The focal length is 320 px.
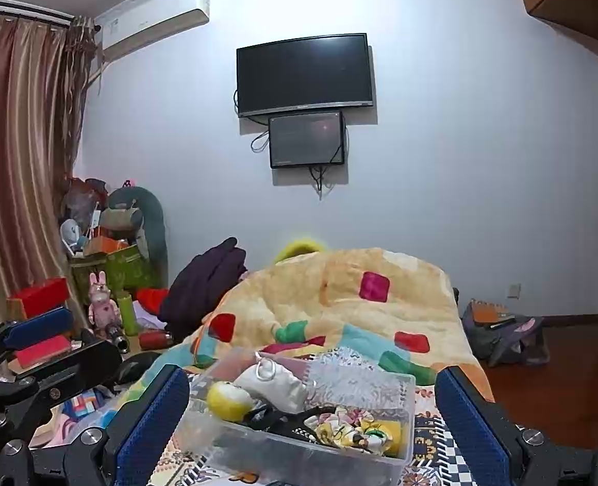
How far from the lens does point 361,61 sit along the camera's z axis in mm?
1476

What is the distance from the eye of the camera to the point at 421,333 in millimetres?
752

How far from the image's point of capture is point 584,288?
1469 millimetres

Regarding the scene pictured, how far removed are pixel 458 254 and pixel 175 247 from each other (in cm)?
174.7

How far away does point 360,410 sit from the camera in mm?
304

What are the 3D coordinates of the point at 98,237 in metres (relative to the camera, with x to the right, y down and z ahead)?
(-1.152, -0.069, 1.576)

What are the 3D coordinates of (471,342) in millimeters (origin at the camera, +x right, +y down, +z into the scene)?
(881, 487, 1396)

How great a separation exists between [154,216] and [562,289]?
2.641 m

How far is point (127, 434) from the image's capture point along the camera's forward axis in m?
0.067

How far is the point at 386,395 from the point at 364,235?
135.9 cm

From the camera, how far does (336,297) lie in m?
0.903

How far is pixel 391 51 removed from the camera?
4.880 feet

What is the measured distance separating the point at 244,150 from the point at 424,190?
1024 mm

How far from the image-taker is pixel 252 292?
3.297ft

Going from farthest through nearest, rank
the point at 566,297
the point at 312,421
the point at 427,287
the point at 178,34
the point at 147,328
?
the point at 178,34, the point at 566,297, the point at 147,328, the point at 427,287, the point at 312,421

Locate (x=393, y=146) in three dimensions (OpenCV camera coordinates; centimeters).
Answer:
(49.6, -52.9, 160.3)

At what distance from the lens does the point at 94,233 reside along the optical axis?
1693 mm

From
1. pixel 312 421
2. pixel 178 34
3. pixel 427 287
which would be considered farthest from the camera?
pixel 178 34

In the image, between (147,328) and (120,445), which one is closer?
(120,445)

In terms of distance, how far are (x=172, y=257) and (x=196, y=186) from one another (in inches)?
19.97

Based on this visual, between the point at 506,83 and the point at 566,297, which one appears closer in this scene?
the point at 506,83

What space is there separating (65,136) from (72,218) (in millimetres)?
607

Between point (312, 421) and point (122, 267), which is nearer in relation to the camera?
point (312, 421)
